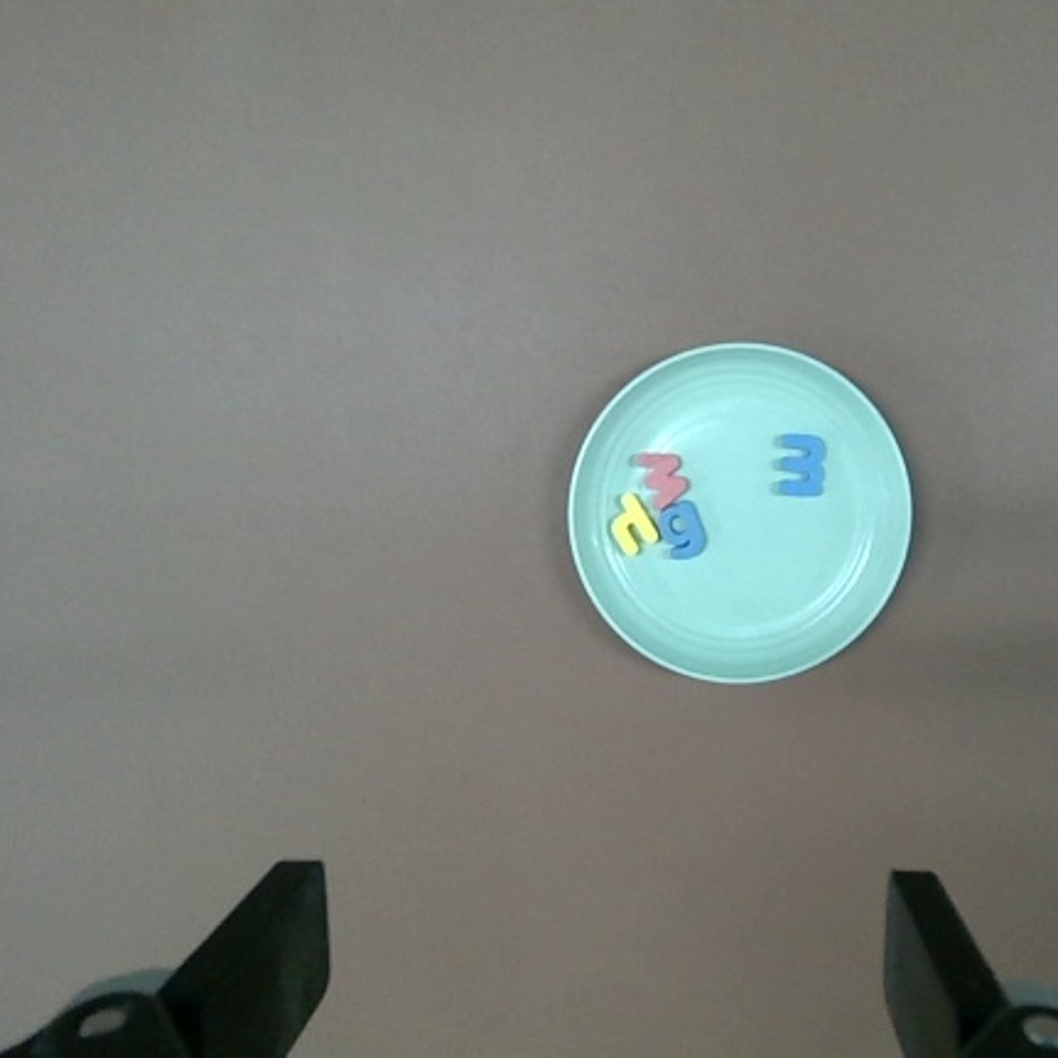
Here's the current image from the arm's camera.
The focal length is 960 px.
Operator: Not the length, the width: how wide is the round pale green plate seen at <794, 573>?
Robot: 19.8 cm
